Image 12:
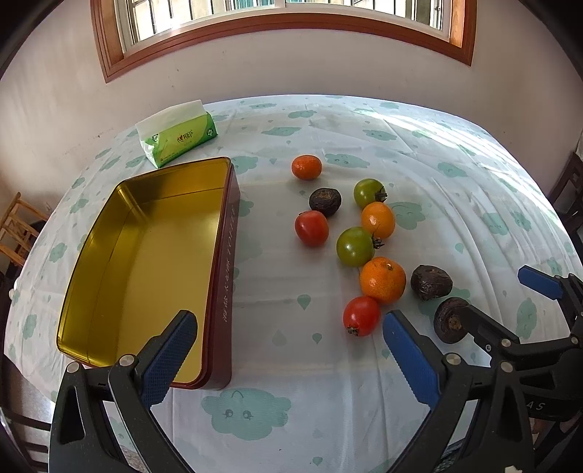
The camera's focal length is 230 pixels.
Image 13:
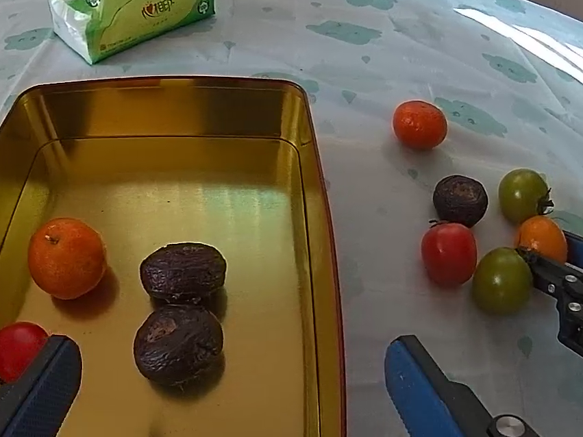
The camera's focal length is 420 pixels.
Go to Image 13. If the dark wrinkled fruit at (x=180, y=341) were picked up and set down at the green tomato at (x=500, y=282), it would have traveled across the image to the right.
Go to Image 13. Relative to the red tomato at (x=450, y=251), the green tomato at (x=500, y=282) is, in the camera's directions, 26 millimeters right, 16 millimeters down and 12 millimeters back.
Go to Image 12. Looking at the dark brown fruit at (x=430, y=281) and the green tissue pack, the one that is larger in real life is the green tissue pack.
